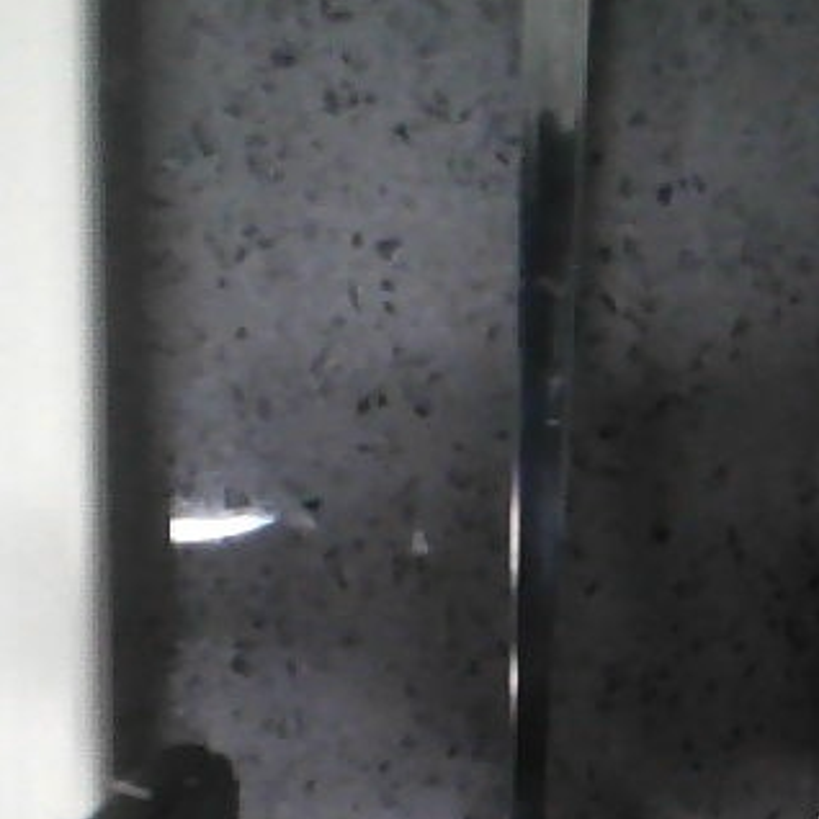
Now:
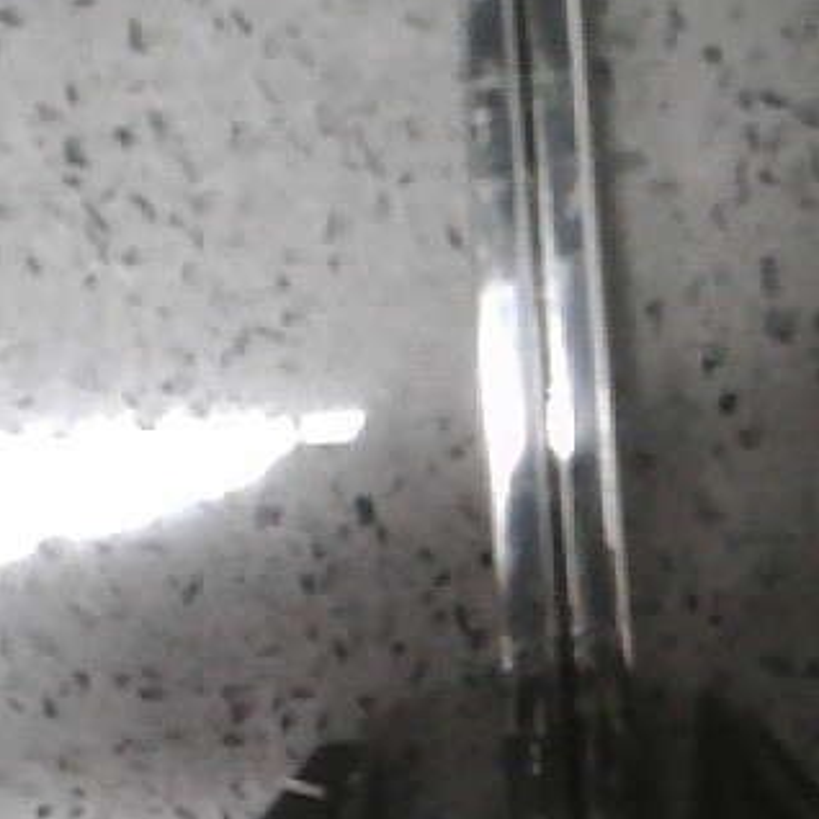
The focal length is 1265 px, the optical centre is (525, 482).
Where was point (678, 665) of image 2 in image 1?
out of view
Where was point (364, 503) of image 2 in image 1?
[732, 532]
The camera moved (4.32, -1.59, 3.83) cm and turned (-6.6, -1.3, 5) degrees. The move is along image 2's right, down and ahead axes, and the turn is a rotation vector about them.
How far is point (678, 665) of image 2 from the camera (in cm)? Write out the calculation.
Match in image 1: out of view, so can't triangulate
Depth ≈ 12.1 cm
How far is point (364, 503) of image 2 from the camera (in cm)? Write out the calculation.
Match in image 1: (732, 532)
Lens distortion: small
Corrected for the turn = (732, 532) rotated by (6.6, 1.3, -5) degrees = (759, 367)
Parallax in x = 759 - 364 = 395 px
Pixels from centre = 759 - 525 = 234 px
Depth = (focal length * move right - pixels from centre * move ahead) / parallax = (1265 * 4.32 - 234 * 3.83) / 395 = (5464.8 - 896.22) / 395 = 4568.58 / 395 = 11.6 cm
